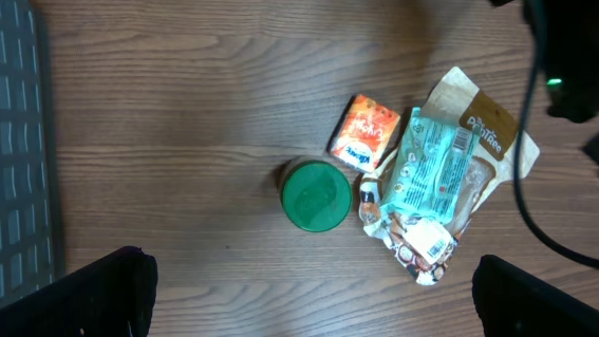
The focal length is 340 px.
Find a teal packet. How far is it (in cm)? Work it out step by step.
Location: (438, 145)
Endpoints: (415, 216), (446, 122)
Size in the image = √((446 - 415)² + (216 - 122)²) = 99 px
Physical size ≈ 10.7 cm
Depth = focal length · physical size / size in the image = 340 · 10.7 / 99 = 36.7 cm
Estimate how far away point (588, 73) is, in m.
0.194
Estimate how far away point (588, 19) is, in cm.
19.1
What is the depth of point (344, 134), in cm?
37.8
